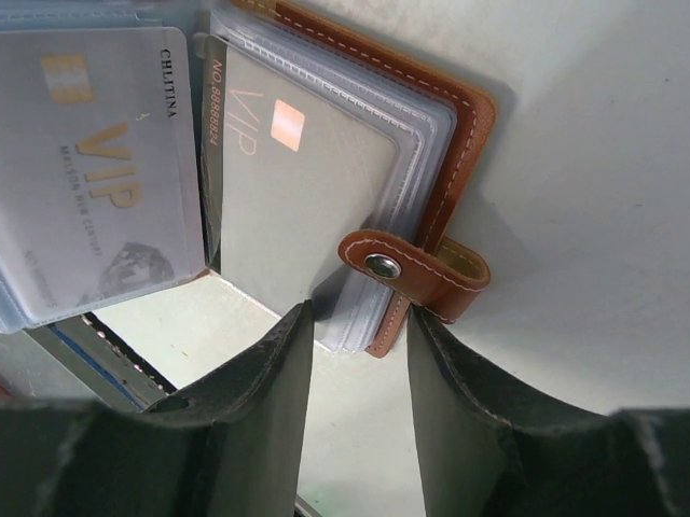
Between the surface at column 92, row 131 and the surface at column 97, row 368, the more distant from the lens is the surface at column 97, row 368.
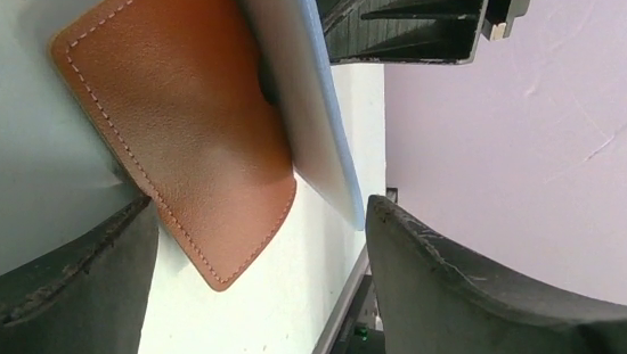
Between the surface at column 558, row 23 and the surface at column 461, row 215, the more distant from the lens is the surface at column 461, row 215.
